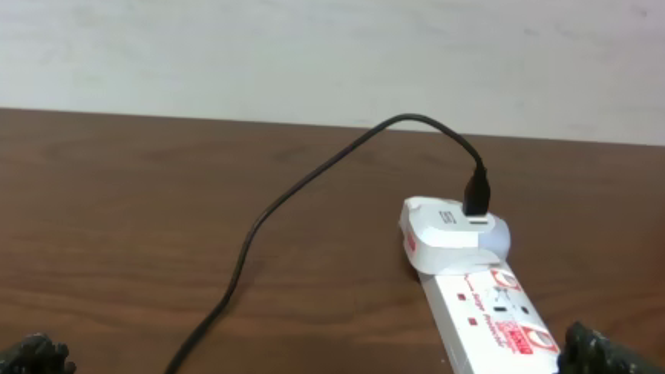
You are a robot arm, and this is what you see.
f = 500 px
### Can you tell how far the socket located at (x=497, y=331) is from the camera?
30.4 centimetres

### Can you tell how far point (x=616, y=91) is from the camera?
63.8 centimetres

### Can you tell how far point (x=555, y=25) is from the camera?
59.0 centimetres

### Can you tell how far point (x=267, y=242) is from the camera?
39.7 centimetres

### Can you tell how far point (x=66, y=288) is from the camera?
33.0 centimetres

